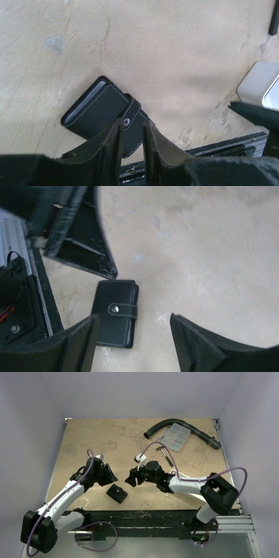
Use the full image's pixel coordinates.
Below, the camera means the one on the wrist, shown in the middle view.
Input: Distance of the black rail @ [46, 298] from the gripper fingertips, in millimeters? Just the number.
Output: 271
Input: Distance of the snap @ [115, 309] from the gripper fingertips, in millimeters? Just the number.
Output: 113
